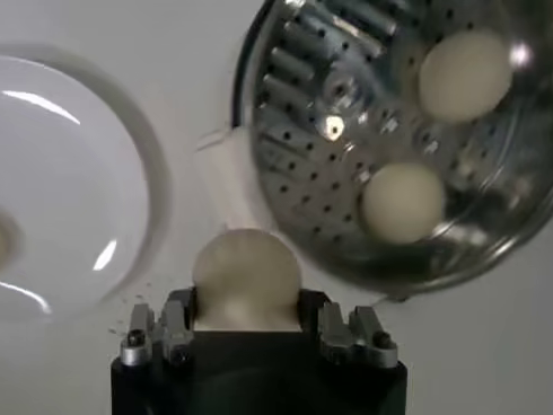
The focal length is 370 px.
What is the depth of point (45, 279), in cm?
48.6
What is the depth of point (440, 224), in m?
0.358
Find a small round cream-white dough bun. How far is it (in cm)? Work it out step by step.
Position in the image: (466, 71)
Edges: (458, 33), (471, 119)
Apparent span = √((471 − 458)² + (119 − 33)²) = 87 px
Actual span ≈ 7.5 cm
Distance = focal length × actual span / apparent span = 370 × 7.5 / 87 = 31.9 cm
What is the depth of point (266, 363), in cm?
14.5
